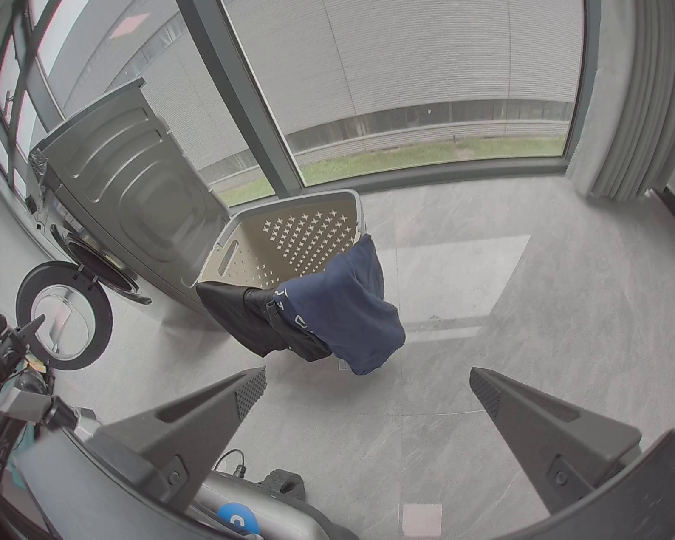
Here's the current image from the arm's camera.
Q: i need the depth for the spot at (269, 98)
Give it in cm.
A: 77.5 cm
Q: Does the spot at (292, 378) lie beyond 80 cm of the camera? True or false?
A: False
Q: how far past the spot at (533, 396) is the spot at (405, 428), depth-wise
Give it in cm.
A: 40.3 cm
